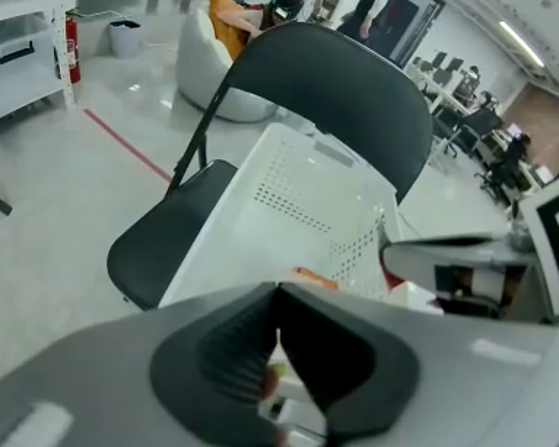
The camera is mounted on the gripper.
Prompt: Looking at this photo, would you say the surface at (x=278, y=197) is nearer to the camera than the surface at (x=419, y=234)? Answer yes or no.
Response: yes

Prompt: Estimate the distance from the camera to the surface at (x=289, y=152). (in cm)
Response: 38.6cm

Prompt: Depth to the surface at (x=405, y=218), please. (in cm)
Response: 146.6cm

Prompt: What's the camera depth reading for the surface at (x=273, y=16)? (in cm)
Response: 99.8cm

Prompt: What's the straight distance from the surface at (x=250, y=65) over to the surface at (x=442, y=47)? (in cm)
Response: 614.6cm

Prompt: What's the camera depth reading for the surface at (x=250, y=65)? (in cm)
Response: 35.0cm

